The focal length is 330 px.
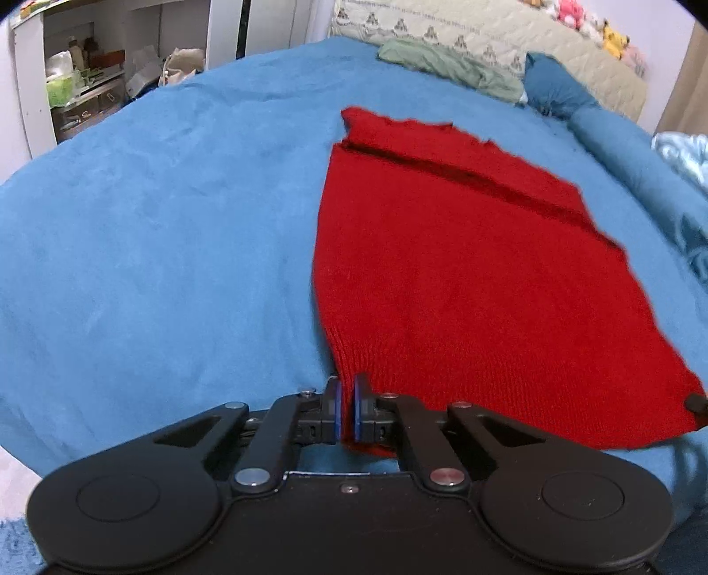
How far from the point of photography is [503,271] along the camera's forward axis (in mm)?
269

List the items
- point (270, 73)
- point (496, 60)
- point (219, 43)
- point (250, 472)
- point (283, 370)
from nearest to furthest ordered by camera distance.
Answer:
1. point (250, 472)
2. point (283, 370)
3. point (270, 73)
4. point (219, 43)
5. point (496, 60)

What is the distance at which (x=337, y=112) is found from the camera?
0.46m

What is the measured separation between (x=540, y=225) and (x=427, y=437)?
36.7cm

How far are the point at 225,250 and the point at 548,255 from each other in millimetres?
316

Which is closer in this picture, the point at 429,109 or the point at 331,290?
the point at 331,290

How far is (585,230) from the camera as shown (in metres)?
0.38

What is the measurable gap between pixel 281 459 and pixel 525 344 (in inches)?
8.01

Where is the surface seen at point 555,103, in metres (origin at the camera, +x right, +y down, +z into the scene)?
(0.967, -0.953, 1.106)

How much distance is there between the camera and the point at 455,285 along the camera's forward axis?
0.24 meters

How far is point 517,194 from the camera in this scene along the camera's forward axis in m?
0.38

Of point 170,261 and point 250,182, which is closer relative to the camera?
point 170,261

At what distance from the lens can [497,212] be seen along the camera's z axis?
33.7 centimetres

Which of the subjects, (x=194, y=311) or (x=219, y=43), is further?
(x=219, y=43)

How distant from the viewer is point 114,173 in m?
0.25

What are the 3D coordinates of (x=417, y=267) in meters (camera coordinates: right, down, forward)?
(0.051, -0.028, 0.245)

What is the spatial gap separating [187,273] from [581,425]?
0.957 feet

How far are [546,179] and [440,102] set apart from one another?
375 millimetres

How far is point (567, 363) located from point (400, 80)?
0.90m

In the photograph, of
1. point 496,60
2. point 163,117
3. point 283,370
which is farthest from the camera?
point 496,60

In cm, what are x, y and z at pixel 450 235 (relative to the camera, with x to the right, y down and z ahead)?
(9.1, -6.4, 28.5)

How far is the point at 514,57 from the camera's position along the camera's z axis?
1139 millimetres

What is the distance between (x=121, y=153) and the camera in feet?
0.91
